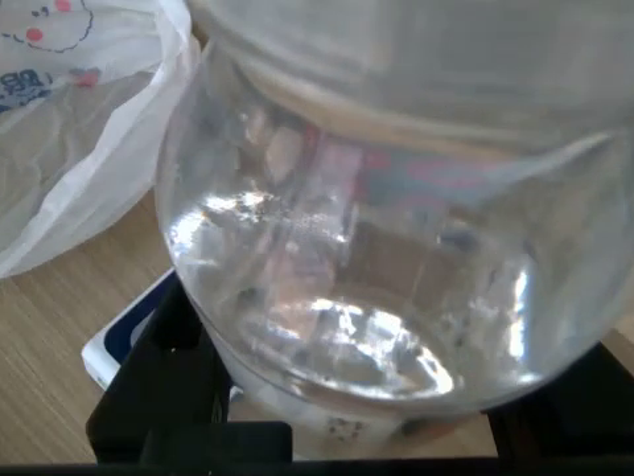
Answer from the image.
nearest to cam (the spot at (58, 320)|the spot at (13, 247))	spot at (13, 247)
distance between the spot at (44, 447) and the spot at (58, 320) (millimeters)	89
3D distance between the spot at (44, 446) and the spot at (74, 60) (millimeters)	352
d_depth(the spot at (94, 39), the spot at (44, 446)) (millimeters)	133
